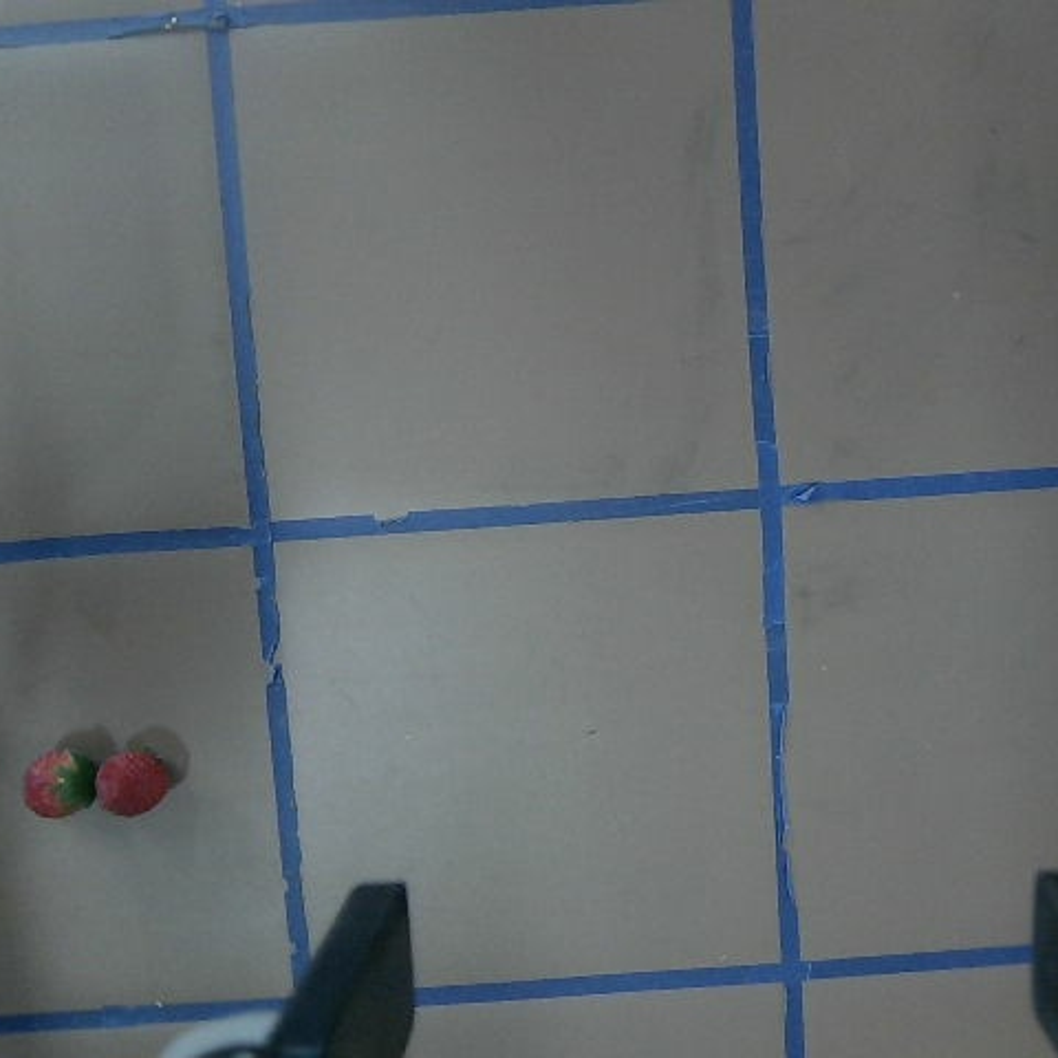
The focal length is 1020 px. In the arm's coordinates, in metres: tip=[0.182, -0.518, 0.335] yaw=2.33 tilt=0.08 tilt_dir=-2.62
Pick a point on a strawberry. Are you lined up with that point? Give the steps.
Strawberry: pixel (58, 783)
Where the gripper would land: (657, 636)
Offset right in the picture ~ -0.278 m
Offset up in the picture ~ -0.059 m
Picture right, in the arm's axes = (cos(yaw), sin(yaw)) = (cos(2.33), sin(2.33)) = (-0.688, 0.725)
Picture up, in the arm's axes = (-sin(yaw), cos(yaw)) = (-0.725, -0.688)
Move = offset right * picture right + offset up * picture up = -0.278 * (-0.688, 0.725) + (-0.059) * (-0.725, -0.688) = (0.234, -0.161) m
Target = tip + move = (0.182, -0.518) + (0.234, -0.161) = (0.416, -0.679) m
Length of the move = sqrt(0.234**2 + (-0.161)**2) = 0.284 m
Lined up (within 0.02 m)? 0.284 >= 0.02, so no
